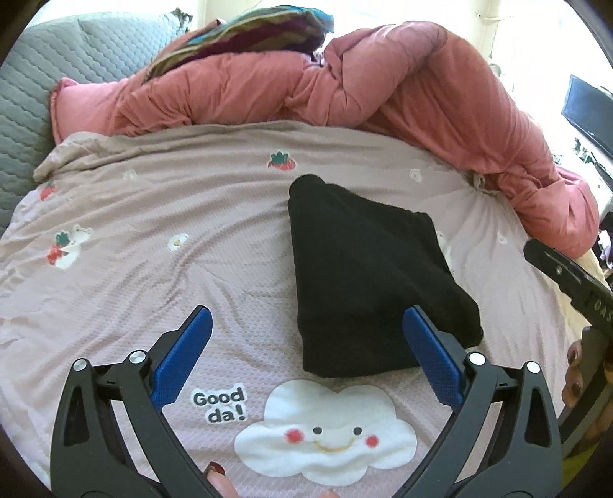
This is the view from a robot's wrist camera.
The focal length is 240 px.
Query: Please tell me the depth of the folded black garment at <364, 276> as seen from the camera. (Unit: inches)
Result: 7.8 inches.
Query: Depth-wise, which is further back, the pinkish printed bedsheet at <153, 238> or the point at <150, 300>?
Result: My answer is the pinkish printed bedsheet at <153, 238>.
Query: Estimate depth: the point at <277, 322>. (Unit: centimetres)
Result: Roughly 22.1 centimetres from the viewpoint.
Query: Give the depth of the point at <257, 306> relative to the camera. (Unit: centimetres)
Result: Around 23.1 centimetres.
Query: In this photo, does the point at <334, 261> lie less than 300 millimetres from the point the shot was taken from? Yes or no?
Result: Yes
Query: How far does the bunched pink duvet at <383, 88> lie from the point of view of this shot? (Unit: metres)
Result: Depth: 0.418 metres.
